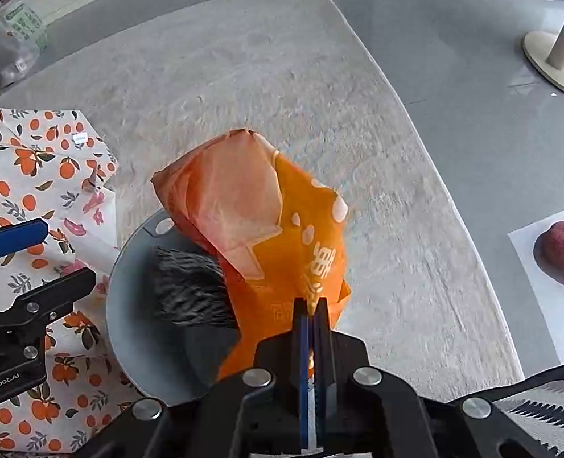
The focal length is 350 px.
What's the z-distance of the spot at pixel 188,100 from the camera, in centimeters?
~80.6 cm

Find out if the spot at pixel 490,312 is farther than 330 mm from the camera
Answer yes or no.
yes

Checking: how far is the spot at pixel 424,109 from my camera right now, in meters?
~0.731 m

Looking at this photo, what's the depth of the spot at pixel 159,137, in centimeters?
~76.6 cm

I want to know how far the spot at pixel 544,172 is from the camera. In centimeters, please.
~63.4 cm

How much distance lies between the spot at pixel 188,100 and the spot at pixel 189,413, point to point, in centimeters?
~84.0 cm

